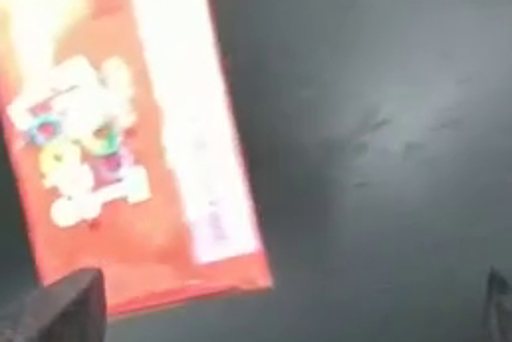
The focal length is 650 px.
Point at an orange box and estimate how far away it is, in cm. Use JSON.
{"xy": [90, 4], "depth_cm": 11.8}
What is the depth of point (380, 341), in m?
0.257
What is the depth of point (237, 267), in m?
0.125
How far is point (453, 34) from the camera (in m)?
0.247
